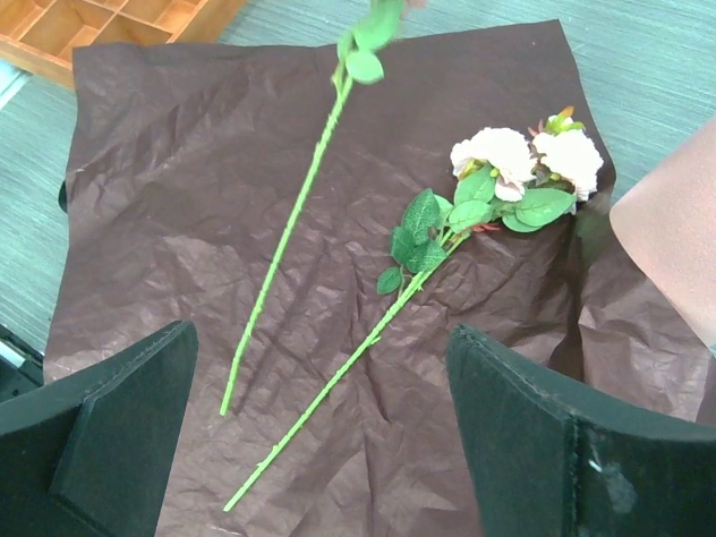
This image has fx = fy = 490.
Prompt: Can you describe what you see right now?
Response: I see two long green flower stems, one with pale blooms and leaves, on a dark crinkled sheet, with a wooden compartment tray at the top left, a pale pink object at the right and two dark gripper fingers in the foreground.

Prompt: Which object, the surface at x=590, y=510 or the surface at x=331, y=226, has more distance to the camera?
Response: surface at x=331, y=226

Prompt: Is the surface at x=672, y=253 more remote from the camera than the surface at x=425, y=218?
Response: nope

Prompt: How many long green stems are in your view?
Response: There are two long green stems.

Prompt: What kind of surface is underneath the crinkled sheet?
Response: The sheet is on a grey-green surface with a wood-grain look.

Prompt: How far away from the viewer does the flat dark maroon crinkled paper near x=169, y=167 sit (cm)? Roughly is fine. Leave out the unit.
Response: 49

